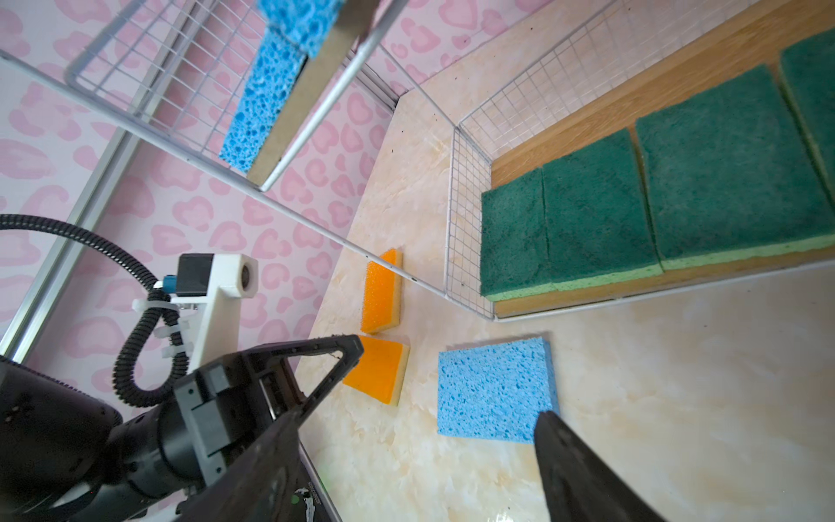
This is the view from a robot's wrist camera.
Q1. Should a stitched panorama frame go on the left or right edge to reveal more space on the orange-topped sponge at (384, 283)'s side of the gripper?
a. right
b. left
A1. b

Q2. If a vertical line swept across the image from left to right, which would it hit last: the green sponge at (735, 191) or the orange-topped sponge at (384, 283)?
a. the green sponge
b. the orange-topped sponge
A2. a

Q3. Which direction, right or left, is a sideways-moving arm going if it passes over the orange sponge at (375, 377) before the green sponge at (735, 191)?
a. left
b. right
A3. b

Q4. If the gripper's shell got scuffed by the blue sponge at (497, 385), which side, left or right in the camera's view, would the scuff least likely be on?
a. left
b. right
A4. a

Q5. If the orange-topped sponge at (384, 283) were perfectly sharp in this shot, would any blur on the blue sponge at (497, 385) come from it being behind the focus or in front of the focus?
a. behind the focus
b. in front of the focus
A5. b

Q6. A list sorted from nearest to farthest from the camera puts the green sponge at (735, 191) before the orange-topped sponge at (384, 283). Is that order wrong or correct?
a. correct
b. wrong
A6. a

